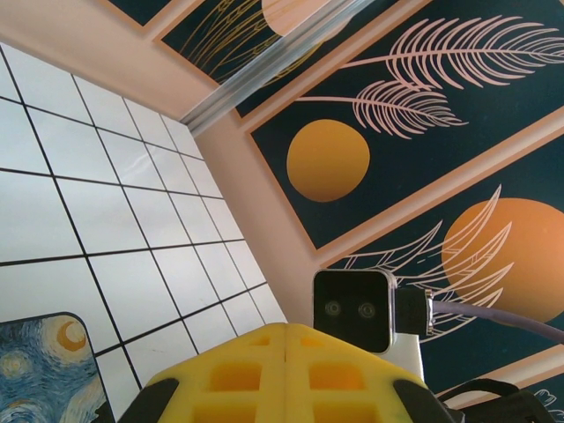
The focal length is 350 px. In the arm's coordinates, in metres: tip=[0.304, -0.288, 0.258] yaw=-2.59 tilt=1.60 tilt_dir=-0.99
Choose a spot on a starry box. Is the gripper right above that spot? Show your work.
Starry box: at (40, 370)
Spot straight below the gripper: below the image
Offset right in the image ≈ -0.005 m
Offset up in the image ≈ 0.074 m
Image right, in the arm's axes = (cos(yaw), sin(yaw)) = (cos(-2.59), sin(-2.59)) = (-0.852, -0.524)
Image up, in the arm's axes = (-sin(yaw), cos(yaw)) = (0.524, -0.852)
Move = offset right × image right + offset up × image up = -0.005 × (-0.852, -0.524) + 0.074 × (0.524, -0.852) = (0.043, -0.060) m
New position = tip + move = (0.304, -0.288) + (0.043, -0.060) = (0.347, -0.348) m
Distance to move = √(0.043² + (-0.060)²) = 0.074 m
Lined up (within 0.02 m)? 0.074 ≥ 0.02, so no
